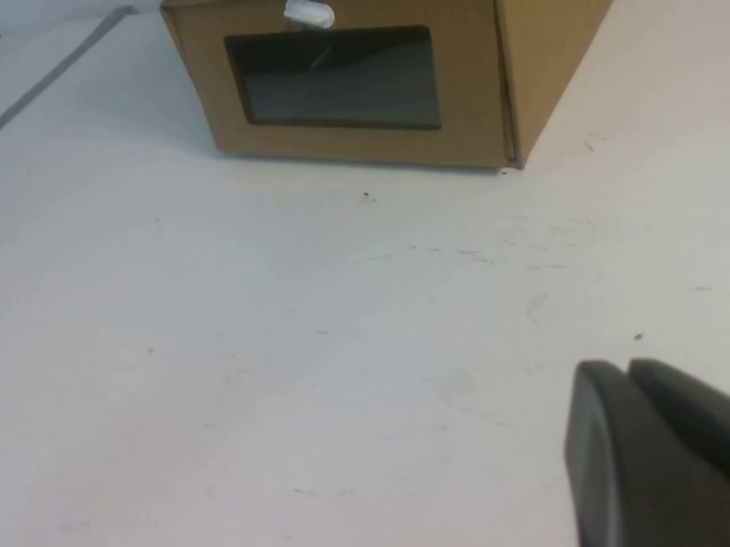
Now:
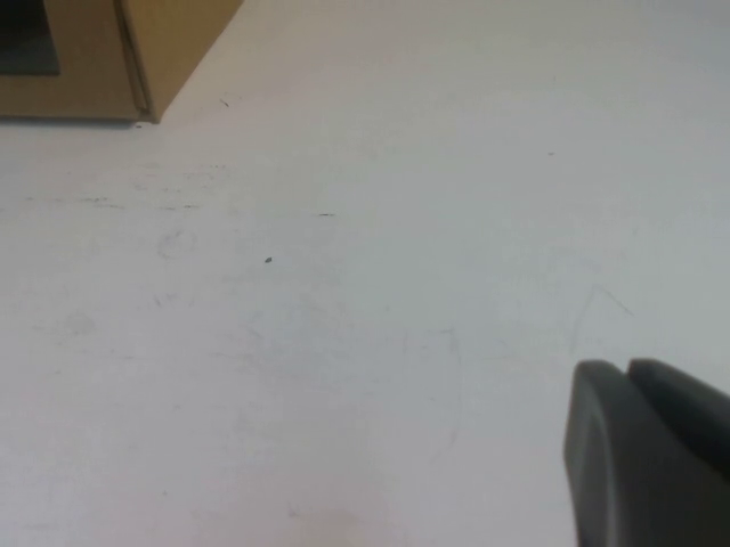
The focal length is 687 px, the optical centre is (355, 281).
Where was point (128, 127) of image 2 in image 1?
[494, 173]
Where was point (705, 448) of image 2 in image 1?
on the gripper
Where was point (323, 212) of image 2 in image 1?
[699, 286]
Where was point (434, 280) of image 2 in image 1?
out of view
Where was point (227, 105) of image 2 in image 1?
[592, 150]
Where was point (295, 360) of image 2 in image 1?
hidden
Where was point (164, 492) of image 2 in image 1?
out of view
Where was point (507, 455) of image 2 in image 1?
out of view
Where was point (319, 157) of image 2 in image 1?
[695, 218]
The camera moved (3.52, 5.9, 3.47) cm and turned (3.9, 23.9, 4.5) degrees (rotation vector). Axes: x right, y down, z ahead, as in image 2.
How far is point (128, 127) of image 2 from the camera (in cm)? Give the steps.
In image 1: (494, 173)
Lens distortion: small
With the camera's turn undone = (494, 173) rotated by (-3.9, -23.9, -4.5) degrees = (196, 221)
Shift in y = 221 - 127 = 94 px
Pixels from centre = 221 - 281 = -60 px
Depth = (focal length * move down - pixels from centre * move ahead) / shift = (687 * 5.9 - (-60) * 3.47) / 94 = (4053.3 - (-208.2)) / 94 = 4261.5 / 94 = 45.3 cm
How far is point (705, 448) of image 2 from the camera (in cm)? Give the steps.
In image 1: it moves with the camera, so can't triangulate
Depth by eye: about 7.2 cm
